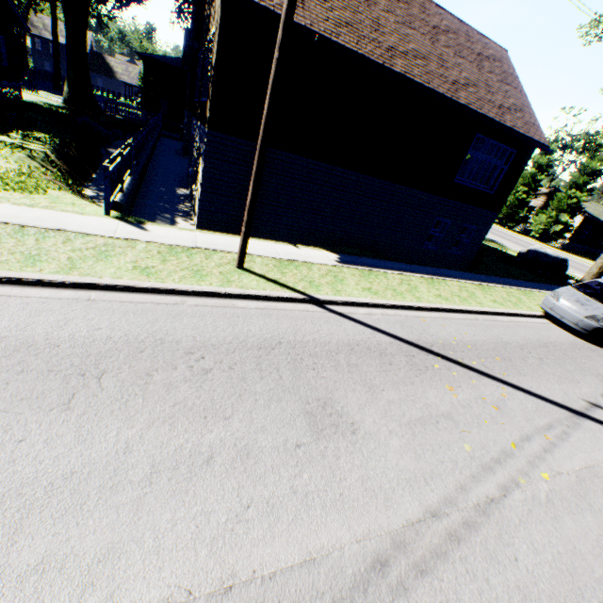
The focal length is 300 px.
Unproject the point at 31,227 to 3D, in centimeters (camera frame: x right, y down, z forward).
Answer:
(-541, -148, 604)

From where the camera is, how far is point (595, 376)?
7512 millimetres

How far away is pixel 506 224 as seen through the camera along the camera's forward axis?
4259 cm

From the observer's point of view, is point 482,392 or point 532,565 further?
point 482,392

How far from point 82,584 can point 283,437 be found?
1989 millimetres

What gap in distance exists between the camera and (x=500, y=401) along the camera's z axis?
213 inches

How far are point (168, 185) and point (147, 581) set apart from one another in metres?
17.6

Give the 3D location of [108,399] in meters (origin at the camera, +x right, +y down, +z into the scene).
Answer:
(-2.15, 1.10, 3.37)

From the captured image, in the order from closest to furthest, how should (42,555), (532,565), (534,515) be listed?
(42,555), (532,565), (534,515)

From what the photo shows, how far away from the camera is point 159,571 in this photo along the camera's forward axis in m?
2.26

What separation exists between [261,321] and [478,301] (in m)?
7.84

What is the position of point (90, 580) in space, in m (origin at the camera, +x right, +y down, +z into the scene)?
(-1.48, 1.97, 2.12)

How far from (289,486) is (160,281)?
4.22 metres

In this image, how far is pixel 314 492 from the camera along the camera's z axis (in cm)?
309

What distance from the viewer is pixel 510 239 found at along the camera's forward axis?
3134cm

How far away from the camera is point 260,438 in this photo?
3459 mm

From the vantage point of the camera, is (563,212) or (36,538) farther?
(563,212)

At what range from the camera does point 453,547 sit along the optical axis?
2990 millimetres

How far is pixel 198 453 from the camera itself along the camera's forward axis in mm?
3111

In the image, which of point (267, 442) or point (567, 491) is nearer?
point (267, 442)

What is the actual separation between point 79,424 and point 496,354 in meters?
7.87

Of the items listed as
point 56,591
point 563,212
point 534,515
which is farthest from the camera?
point 563,212

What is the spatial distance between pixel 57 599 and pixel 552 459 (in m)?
5.90
